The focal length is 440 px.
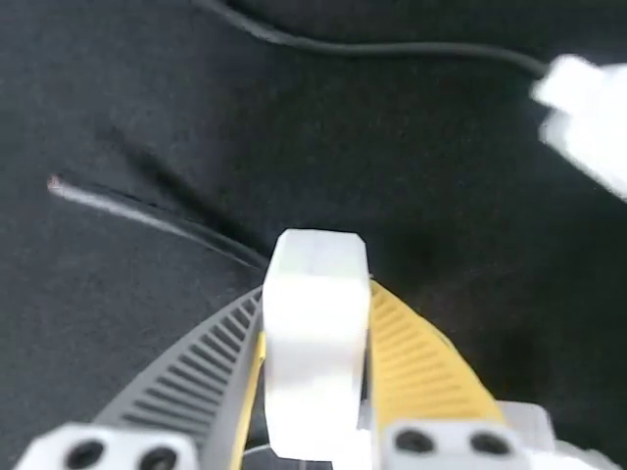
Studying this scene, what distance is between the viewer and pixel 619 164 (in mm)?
83

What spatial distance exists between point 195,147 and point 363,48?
4.7cm

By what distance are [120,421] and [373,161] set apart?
0.254 ft

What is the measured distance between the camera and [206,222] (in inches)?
4.66

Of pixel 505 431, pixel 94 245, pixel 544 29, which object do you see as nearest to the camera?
pixel 505 431

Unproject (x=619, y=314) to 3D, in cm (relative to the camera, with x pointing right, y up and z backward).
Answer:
(8.4, -2.3, -11.9)

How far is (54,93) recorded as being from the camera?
0.110 meters

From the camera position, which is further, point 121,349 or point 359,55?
point 121,349

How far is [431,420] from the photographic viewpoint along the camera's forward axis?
78 millimetres

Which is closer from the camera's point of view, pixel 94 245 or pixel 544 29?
pixel 544 29

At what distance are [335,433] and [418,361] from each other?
3.3cm

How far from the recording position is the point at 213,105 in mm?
108

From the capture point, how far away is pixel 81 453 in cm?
7.0

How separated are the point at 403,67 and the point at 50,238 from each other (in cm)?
10.2

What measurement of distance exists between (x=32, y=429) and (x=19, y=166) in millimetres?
88

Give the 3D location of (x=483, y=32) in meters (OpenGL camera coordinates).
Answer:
(0.040, 0.043, -0.099)

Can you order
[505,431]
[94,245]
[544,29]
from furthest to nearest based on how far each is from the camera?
[94,245], [544,29], [505,431]

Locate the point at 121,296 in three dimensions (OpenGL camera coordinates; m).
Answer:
(-0.052, -0.019, -0.127)

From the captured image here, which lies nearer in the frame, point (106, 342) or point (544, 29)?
point (544, 29)

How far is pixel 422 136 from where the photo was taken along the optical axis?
10.7 centimetres

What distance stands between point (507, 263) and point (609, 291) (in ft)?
0.092

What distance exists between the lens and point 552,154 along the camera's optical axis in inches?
4.18

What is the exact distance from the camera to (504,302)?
0.119 metres
